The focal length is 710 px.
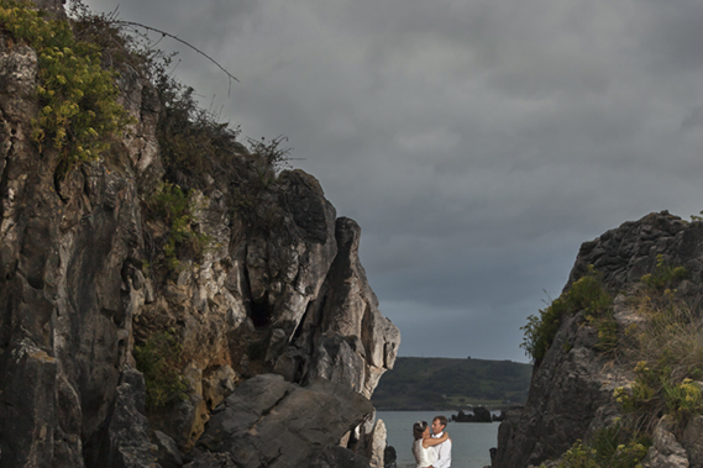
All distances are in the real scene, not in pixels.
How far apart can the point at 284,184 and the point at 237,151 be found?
4.37 feet

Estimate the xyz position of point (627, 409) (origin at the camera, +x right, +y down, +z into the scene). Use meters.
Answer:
(3.52, 2.24, 8.58)

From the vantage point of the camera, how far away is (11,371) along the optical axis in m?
8.38

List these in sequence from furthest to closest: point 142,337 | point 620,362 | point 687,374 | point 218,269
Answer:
1. point 218,269
2. point 142,337
3. point 620,362
4. point 687,374

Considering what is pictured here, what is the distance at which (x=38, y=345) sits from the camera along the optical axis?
29.2 ft

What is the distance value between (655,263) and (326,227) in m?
8.49

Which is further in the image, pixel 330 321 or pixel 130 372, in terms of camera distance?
pixel 330 321

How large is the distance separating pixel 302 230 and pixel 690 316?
31.7 ft

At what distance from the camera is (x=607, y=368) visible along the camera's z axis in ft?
32.5

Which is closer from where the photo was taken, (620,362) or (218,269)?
(620,362)

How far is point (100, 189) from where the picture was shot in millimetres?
10534

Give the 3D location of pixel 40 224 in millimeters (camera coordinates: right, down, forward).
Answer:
(-3911, -77, 9363)

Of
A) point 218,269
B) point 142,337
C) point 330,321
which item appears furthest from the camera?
point 330,321

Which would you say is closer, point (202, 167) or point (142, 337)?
point (142, 337)

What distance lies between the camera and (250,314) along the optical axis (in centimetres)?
1681

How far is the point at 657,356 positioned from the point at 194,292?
884cm

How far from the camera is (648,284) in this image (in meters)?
11.0

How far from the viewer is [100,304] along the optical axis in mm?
10843

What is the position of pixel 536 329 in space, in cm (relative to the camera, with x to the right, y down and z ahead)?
(342, 176, 1266)

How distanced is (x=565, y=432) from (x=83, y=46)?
28.8 ft

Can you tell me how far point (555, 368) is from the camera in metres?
10.9

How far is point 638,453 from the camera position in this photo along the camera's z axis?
791cm

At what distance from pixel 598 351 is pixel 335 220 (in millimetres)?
10189
